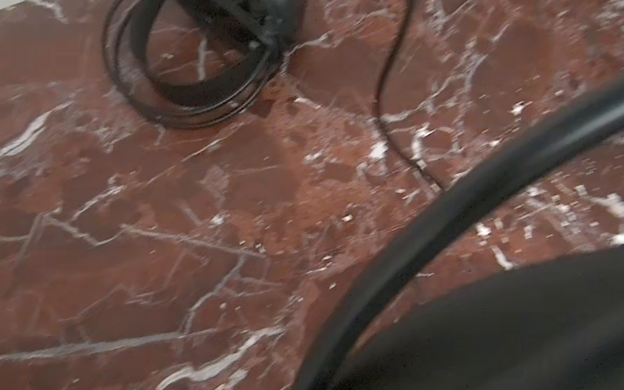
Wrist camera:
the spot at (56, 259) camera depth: 422 mm.
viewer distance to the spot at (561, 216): 450 mm.
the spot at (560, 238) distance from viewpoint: 440 mm.
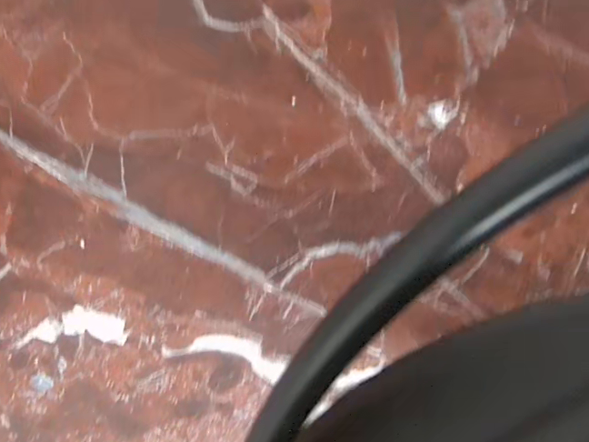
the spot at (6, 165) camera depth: 286 mm.
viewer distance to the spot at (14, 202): 285 mm.
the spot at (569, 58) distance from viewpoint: 281 mm.
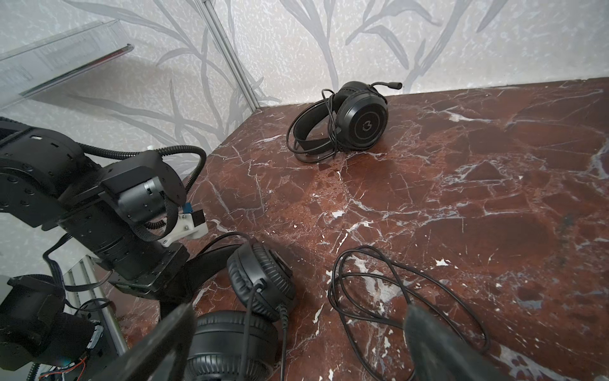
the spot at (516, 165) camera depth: 306 mm.
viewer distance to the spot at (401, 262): 278 mm.
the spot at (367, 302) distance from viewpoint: 263 mm.
